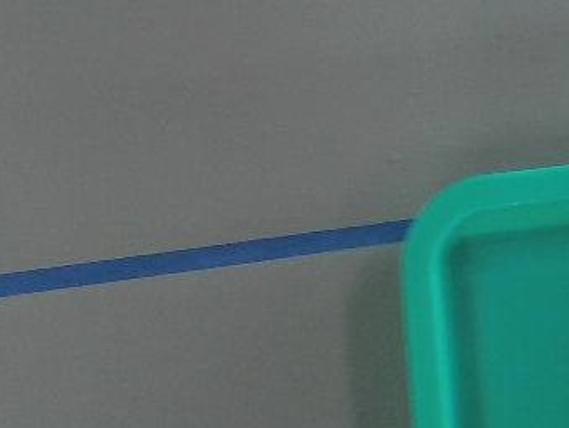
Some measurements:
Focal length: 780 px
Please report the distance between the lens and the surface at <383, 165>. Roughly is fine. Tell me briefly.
It's roughly 344 mm from the lens.

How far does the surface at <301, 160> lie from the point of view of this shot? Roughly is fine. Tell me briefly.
Estimated at 342 mm.

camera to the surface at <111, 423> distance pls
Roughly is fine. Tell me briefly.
It's roughly 335 mm from the lens.

